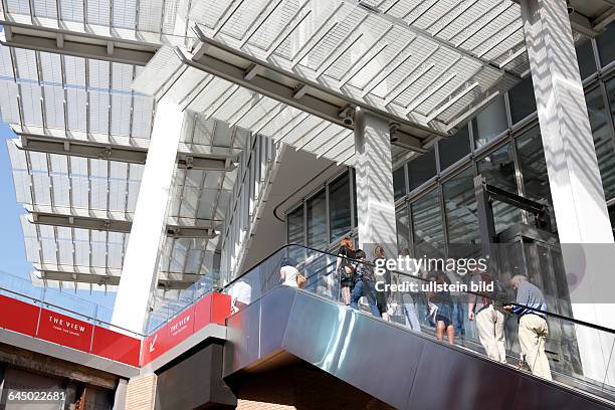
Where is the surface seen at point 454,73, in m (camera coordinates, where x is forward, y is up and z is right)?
(17.28, 2.90, 3.26)

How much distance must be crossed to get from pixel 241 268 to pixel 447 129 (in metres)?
14.1

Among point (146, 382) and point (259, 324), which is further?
point (146, 382)

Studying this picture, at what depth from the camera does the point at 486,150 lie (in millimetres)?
20000

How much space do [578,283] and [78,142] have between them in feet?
76.0

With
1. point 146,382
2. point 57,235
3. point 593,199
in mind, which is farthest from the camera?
point 57,235

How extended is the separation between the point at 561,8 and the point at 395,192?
1048 cm

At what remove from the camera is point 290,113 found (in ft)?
64.2

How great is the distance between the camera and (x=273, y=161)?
82.7ft

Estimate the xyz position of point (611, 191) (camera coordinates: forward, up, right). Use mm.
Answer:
(16375, 284, 6371)

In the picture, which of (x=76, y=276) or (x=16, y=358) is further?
(x=76, y=276)

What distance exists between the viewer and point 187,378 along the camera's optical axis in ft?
50.9

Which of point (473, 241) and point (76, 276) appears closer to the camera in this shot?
point (473, 241)

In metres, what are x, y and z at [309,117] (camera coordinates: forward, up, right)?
(19.53, 2.20, 0.04)

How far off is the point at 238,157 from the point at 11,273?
53.1 ft

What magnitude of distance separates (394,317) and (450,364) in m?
1.66

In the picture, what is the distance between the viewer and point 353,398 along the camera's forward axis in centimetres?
1499

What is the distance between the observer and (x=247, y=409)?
14.9 metres

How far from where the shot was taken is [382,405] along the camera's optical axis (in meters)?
15.0

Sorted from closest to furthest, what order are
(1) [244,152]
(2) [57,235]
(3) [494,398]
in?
(3) [494,398], (1) [244,152], (2) [57,235]

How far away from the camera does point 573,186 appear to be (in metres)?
11.9

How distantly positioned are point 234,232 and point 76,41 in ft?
39.0

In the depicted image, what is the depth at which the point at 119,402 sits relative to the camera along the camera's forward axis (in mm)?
17250
